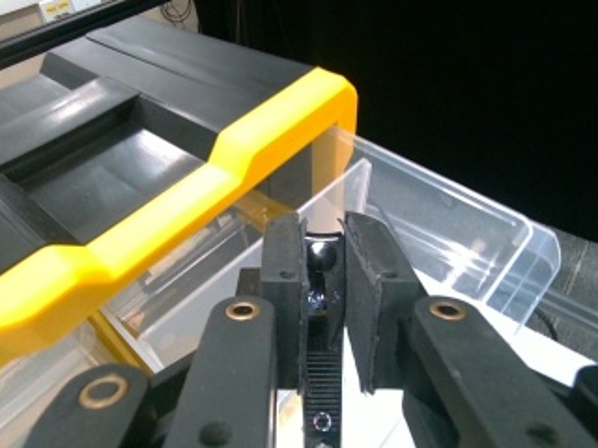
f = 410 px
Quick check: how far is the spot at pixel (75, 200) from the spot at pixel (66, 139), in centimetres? 3.3 cm
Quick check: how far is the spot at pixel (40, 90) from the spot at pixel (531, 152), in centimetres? 117.1 cm
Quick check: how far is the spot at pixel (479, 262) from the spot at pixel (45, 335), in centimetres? 14.8 cm
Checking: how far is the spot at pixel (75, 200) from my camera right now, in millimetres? 135 mm
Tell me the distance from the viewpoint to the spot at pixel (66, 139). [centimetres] 15.2 cm
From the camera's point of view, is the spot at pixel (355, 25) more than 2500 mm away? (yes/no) no
